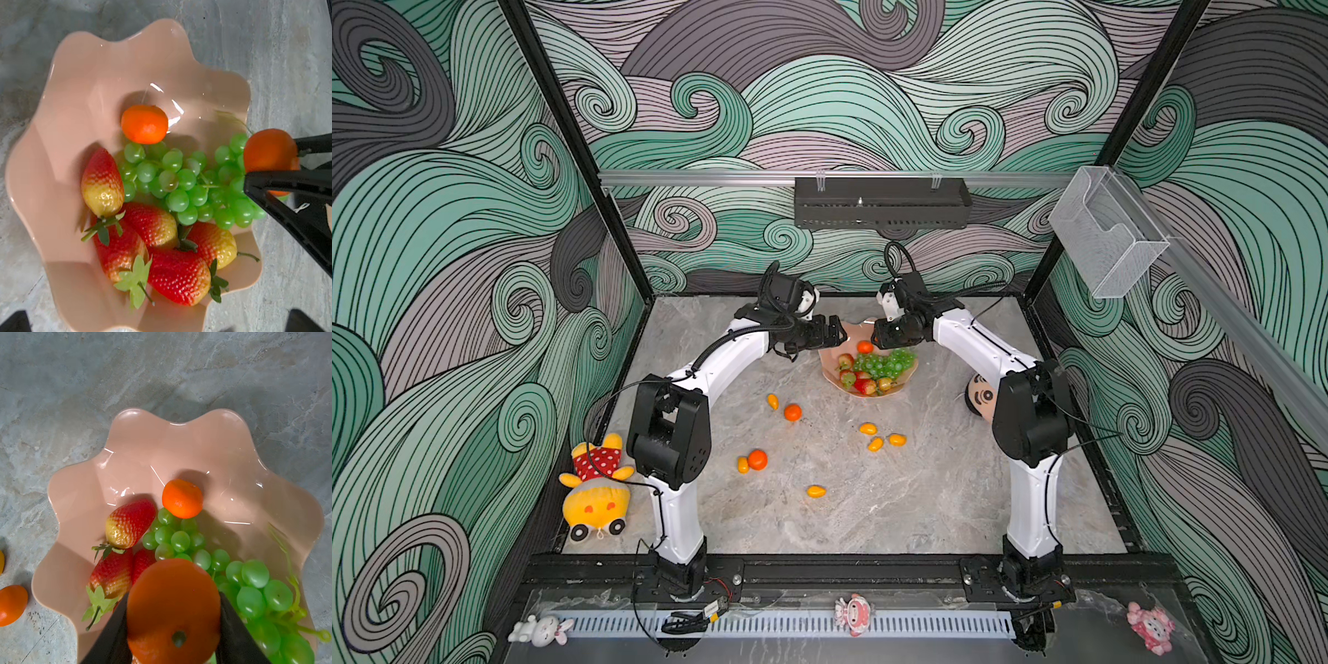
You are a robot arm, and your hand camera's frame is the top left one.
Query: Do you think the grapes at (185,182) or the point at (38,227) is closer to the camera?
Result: Closer: the point at (38,227)
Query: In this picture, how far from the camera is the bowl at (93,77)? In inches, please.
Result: I'd estimate 9.1 inches.
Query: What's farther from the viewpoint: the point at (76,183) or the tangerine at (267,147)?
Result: The farther one is the point at (76,183).
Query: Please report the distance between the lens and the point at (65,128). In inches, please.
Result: Roughly 8.8 inches from the viewpoint.
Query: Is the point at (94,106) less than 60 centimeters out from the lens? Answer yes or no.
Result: Yes
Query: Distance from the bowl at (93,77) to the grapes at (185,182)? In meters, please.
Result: Roughly 0.114 meters.
